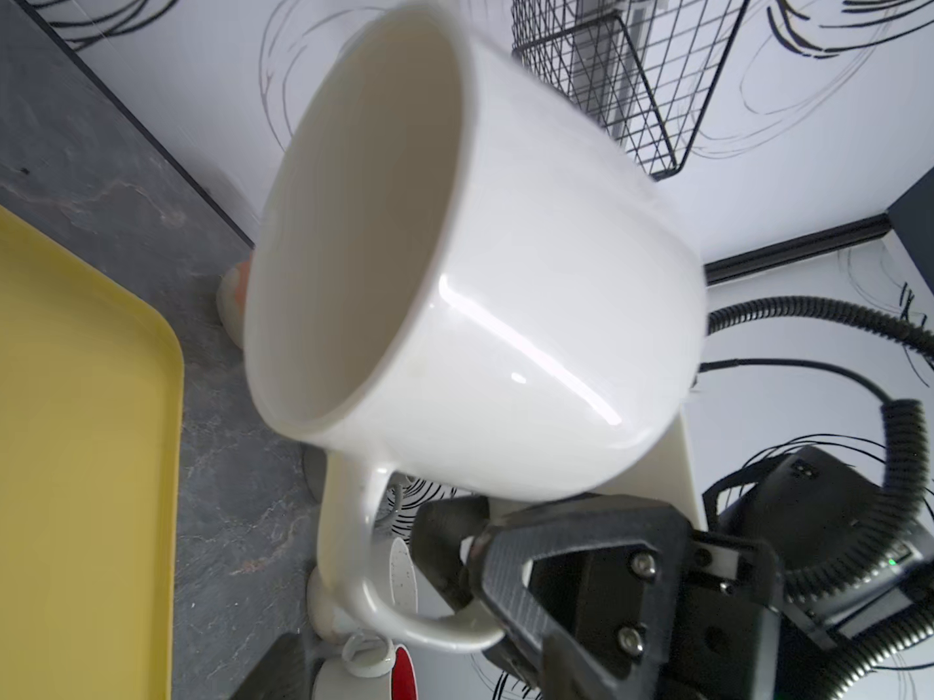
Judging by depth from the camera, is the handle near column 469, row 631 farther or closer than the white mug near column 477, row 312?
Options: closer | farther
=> farther
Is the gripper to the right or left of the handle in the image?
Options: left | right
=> left
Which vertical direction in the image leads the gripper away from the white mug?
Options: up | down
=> down
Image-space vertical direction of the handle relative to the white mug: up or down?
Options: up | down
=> down
